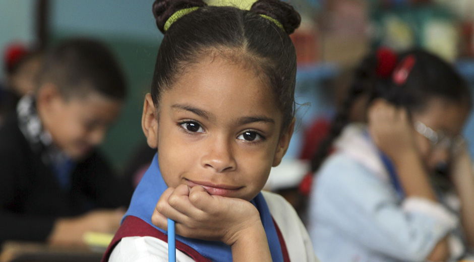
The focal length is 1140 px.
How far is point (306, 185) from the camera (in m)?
1.850
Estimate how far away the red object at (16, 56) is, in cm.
308.7
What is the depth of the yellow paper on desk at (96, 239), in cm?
143.0
